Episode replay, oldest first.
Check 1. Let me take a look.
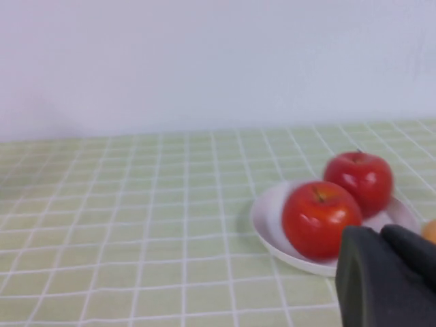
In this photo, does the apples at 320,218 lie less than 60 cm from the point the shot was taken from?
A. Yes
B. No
A
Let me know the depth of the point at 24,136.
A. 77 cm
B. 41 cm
A
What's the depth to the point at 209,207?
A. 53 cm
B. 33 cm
A
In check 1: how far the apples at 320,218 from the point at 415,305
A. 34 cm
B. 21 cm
A
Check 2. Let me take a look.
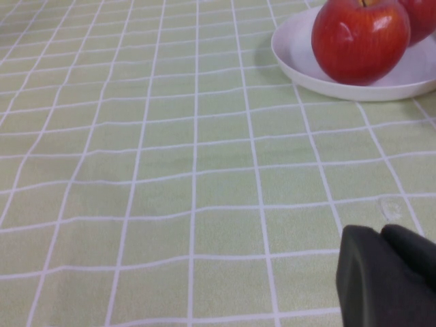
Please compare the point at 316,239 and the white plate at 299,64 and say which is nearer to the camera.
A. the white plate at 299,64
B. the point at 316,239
B
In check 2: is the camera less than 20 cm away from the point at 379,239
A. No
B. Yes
B
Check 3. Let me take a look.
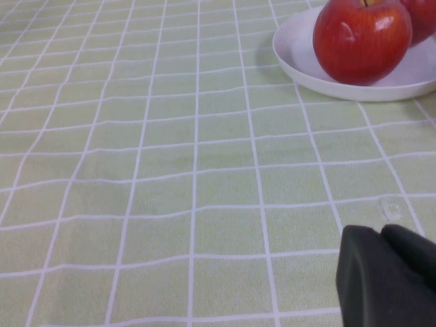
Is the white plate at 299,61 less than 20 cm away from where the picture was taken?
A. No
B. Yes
A
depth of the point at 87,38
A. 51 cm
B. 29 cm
A
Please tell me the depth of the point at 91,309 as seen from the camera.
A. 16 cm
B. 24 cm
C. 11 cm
B
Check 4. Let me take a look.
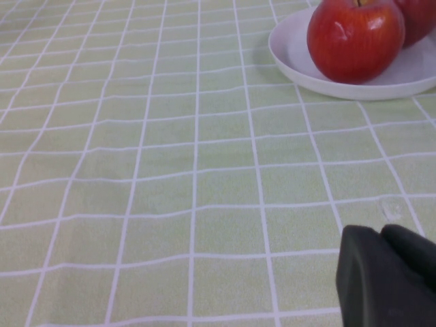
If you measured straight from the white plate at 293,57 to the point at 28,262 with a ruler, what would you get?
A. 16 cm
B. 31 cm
B
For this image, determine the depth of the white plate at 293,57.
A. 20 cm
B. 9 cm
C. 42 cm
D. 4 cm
C
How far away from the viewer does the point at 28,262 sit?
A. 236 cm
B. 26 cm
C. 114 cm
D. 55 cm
B
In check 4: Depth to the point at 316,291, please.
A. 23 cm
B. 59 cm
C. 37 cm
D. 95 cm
A
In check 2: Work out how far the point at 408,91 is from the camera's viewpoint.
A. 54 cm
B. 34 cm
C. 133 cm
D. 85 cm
B
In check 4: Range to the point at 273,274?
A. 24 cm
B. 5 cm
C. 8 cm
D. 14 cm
A
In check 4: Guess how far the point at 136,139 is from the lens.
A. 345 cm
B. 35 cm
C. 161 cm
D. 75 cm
B
